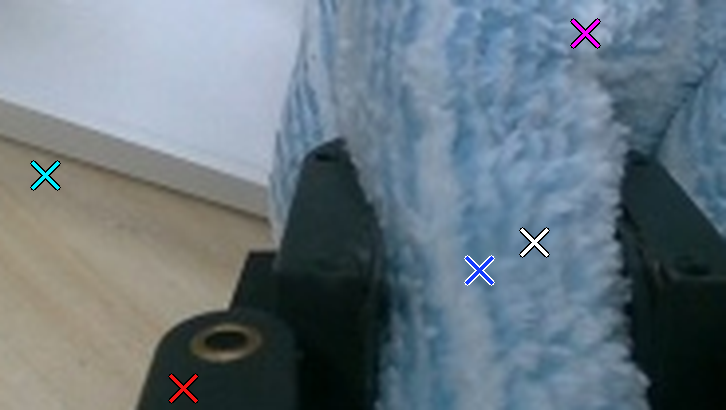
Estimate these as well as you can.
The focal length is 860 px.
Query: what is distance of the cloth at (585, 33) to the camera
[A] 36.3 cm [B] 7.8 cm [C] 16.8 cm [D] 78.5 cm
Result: B
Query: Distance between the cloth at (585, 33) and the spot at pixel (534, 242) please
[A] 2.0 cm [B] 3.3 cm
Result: A
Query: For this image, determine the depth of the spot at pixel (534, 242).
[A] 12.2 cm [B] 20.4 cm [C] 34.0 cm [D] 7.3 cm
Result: D
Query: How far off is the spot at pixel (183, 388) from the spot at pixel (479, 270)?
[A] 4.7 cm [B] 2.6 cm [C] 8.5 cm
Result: B
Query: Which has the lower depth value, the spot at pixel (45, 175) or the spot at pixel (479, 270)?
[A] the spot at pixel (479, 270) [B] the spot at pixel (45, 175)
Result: A
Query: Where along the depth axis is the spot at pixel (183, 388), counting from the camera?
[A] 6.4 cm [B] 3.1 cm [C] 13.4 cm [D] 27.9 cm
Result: A
